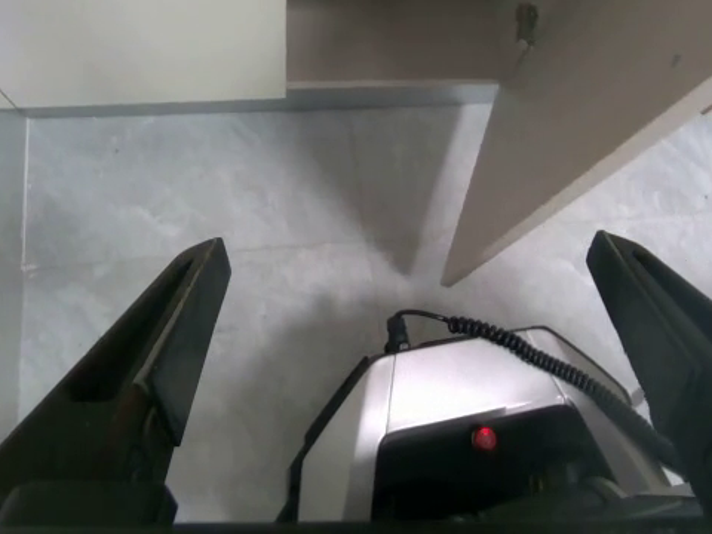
If you measured straight from the point at (294,276) to the floor @ (199,193) with a ruler, what would you get?
A. 14.9 centimeters
B. 21.4 centimeters
C. 10.3 centimeters
D. 7.1 centimeters
B.
So how far is the point at (31,321) from the point at (485,292)?
A. 238.9 centimeters
B. 108.1 centimeters
C. 160.7 centimeters
D. 72.7 centimeters
D.
How far does the point at (198,120) lie from the point of view of this shot?
A. 150.5 centimeters
B. 86.5 centimeters
B.
How far does the point at (198,120) sit from the point at (387,42)?
A. 19.1 centimeters
B. 35.5 centimeters
B.
Work out how far the floor @ (199,193) is from the camera's viewpoint.
A. 83.1 centimeters
B. 20.8 centimeters
C. 41.5 centimeters
D. 10.4 centimeters
A.
The point at (31,321) or the point at (422,192), farther from camera?
A. the point at (422,192)
B. the point at (31,321)
A.
